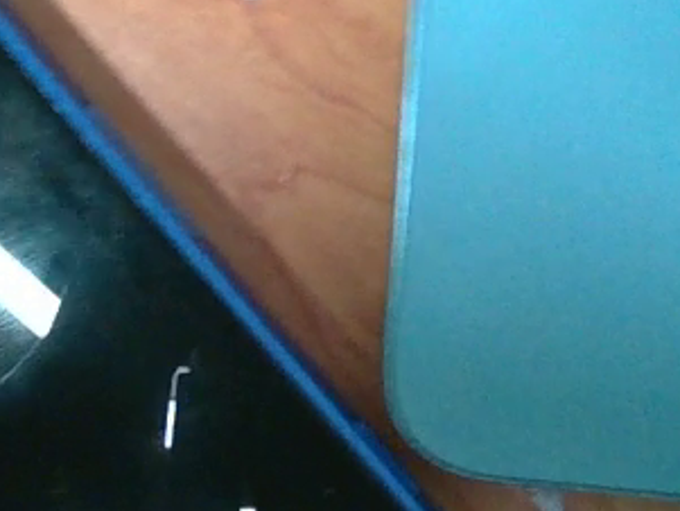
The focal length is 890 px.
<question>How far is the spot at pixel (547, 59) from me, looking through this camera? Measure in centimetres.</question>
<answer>9 centimetres</answer>
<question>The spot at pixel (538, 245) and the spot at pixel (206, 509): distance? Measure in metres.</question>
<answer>0.05 metres</answer>
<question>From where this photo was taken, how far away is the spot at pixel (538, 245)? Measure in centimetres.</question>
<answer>9 centimetres</answer>
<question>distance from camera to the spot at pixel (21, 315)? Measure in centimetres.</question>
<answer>10 centimetres</answer>
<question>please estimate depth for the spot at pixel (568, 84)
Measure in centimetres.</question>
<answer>9 centimetres</answer>
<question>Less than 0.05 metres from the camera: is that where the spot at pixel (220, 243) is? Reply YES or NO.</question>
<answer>NO</answer>
